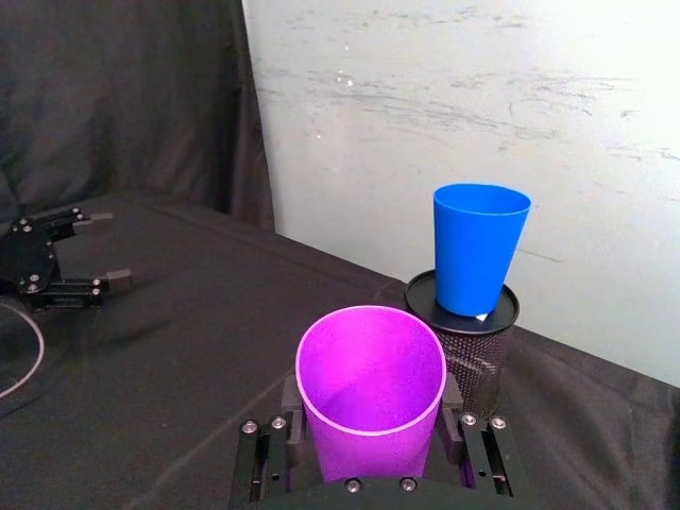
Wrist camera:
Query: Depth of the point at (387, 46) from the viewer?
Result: 69.2 cm from the camera.
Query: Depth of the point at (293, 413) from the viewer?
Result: 14.2 cm from the camera.
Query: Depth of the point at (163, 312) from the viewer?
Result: 46.2 cm from the camera.
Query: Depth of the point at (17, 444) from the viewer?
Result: 31.8 cm from the camera.
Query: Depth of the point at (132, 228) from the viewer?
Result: 64.9 cm from the camera.
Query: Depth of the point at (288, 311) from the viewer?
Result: 46.2 cm from the camera.
